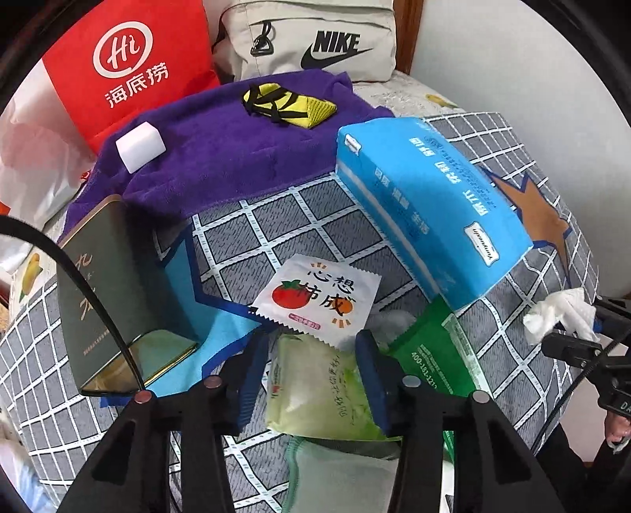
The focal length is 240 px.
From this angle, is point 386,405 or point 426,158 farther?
point 426,158

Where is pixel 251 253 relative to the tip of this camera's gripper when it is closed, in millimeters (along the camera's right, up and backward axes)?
(-44, 50, -44)

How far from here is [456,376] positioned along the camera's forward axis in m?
0.114

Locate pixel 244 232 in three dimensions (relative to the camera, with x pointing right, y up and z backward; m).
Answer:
(-0.052, 0.032, -0.182)

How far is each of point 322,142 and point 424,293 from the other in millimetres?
143

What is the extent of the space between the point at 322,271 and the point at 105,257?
0.139m

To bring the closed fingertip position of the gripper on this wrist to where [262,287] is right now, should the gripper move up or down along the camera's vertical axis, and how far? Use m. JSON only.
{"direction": "up", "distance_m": 0.025}

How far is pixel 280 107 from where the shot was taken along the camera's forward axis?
236 millimetres

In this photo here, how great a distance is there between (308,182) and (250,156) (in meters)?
0.058

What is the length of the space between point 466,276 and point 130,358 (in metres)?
0.185

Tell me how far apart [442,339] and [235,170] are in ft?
0.608

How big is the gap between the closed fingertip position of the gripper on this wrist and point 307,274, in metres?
0.041

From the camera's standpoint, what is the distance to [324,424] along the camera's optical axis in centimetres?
9.9

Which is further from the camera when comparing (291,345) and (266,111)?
(266,111)

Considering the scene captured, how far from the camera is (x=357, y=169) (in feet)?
0.559

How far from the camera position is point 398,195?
0.458 ft

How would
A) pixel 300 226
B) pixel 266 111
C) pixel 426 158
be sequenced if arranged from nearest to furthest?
1. pixel 426 158
2. pixel 300 226
3. pixel 266 111

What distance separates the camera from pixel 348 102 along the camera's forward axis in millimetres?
234

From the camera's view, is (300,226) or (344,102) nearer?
(300,226)

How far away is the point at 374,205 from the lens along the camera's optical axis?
0.175m

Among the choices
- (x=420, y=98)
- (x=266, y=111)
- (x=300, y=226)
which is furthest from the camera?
(x=420, y=98)

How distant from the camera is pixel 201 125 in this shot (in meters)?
0.248

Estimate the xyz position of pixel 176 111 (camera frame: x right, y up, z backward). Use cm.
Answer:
(-18.9, 22.6, -24.3)

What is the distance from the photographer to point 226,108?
0.858 feet

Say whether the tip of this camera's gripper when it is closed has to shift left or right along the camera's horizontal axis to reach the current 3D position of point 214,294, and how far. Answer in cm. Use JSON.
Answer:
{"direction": "left", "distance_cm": 6.8}

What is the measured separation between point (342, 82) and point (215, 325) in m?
0.319

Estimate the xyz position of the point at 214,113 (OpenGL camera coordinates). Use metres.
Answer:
(-0.132, 0.220, -0.259)
